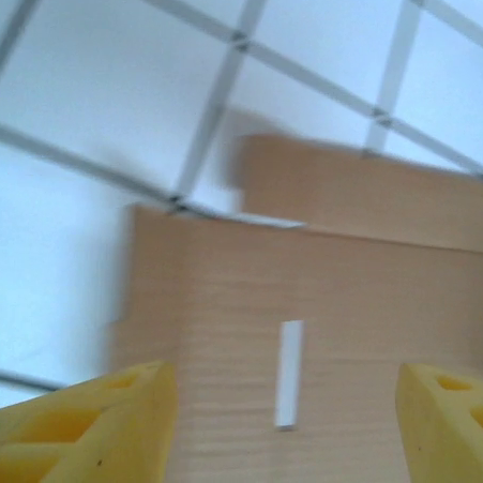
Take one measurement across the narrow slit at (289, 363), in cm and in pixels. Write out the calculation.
Real size ≈ 5.8 cm
Edges: (285, 430), (293, 320)
Size in the image = √((293 - 285)² + (430 - 320)²) = 110 px
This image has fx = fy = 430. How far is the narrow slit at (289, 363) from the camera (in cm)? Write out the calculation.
Depth = focal length · real size / size in the image = 430 · 5.8 / 110 = 22.7 cm
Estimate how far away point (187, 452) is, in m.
0.20
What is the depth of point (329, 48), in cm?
26.1
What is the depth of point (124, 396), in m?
0.07
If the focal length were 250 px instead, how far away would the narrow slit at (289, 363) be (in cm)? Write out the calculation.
Depth = focal length · real size / size in the image = 250 · 5.8 / 110 = 13.2 cm
